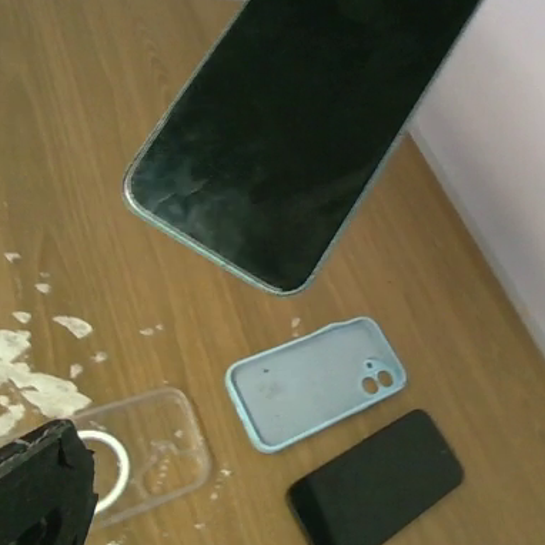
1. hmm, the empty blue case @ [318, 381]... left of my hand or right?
The empty blue case @ [318, 381]? left.
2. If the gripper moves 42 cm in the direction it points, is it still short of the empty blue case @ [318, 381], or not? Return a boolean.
False
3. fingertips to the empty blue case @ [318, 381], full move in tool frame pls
Shift 2.9 cm to the left, 23.0 cm down and 30.4 cm forward.
